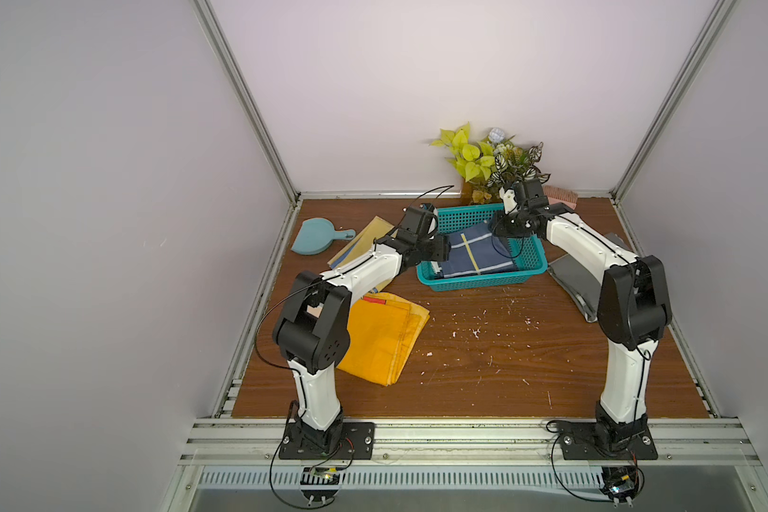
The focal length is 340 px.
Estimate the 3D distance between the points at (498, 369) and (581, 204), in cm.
66.3
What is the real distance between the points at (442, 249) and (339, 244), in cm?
40.9
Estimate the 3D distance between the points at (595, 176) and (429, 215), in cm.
72.5
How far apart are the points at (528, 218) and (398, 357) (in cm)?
46.9
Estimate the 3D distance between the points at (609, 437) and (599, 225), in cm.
68.0
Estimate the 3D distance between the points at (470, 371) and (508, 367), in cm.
9.5
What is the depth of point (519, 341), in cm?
89.8
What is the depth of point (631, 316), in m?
0.528
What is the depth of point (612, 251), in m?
0.572
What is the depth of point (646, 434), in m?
0.753
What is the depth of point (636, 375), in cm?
58.5
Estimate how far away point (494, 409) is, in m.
0.792
